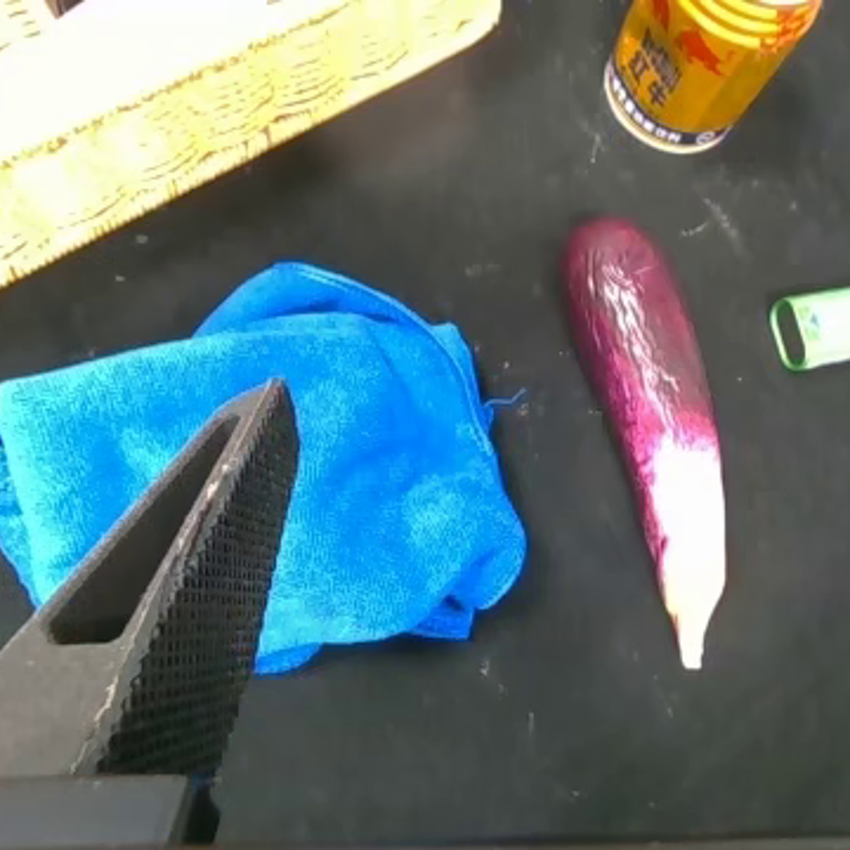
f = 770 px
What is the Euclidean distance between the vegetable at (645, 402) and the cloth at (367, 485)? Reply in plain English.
Close to 10.5 centimetres.
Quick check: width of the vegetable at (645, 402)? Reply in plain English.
Approximately 3.5 centimetres.
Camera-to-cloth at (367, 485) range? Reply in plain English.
It's roughly 24.4 centimetres from the lens.
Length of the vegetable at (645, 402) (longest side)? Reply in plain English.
That's around 15.1 centimetres.
